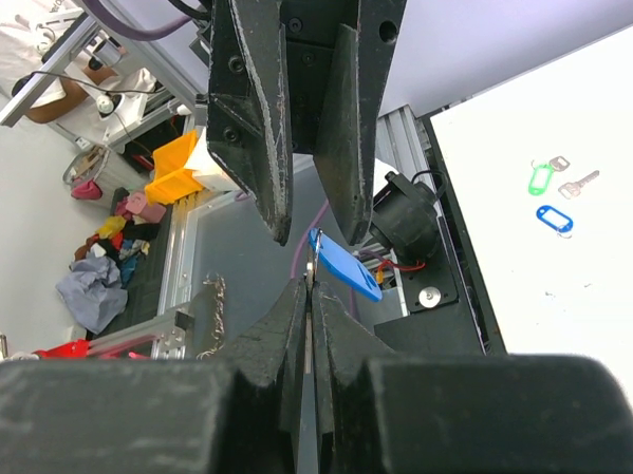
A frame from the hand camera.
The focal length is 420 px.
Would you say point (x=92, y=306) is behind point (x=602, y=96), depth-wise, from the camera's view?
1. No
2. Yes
2

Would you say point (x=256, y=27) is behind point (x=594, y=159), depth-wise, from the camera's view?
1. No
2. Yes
1

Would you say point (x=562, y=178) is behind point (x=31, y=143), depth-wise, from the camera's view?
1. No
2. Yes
1

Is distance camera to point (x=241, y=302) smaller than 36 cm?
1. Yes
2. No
2

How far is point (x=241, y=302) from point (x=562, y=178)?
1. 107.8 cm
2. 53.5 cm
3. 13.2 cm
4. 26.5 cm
2

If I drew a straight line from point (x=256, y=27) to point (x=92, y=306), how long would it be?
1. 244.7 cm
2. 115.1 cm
1

